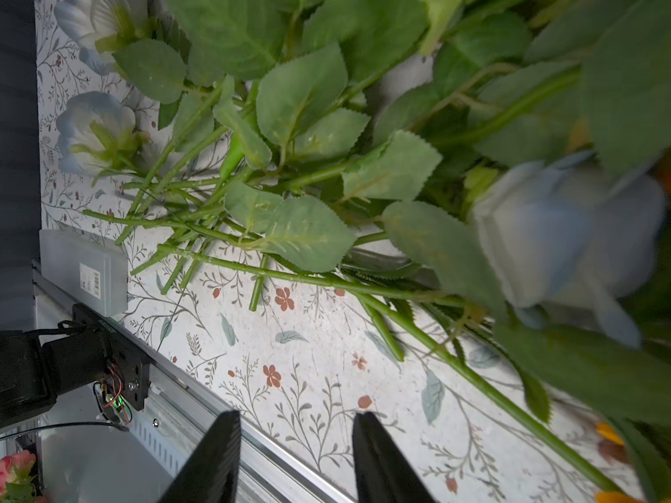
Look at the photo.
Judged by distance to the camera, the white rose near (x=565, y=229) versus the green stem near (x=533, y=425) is closer.
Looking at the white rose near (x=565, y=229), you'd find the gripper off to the left in this shot.
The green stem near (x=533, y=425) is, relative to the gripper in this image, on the right.
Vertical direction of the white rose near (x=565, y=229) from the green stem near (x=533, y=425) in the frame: up
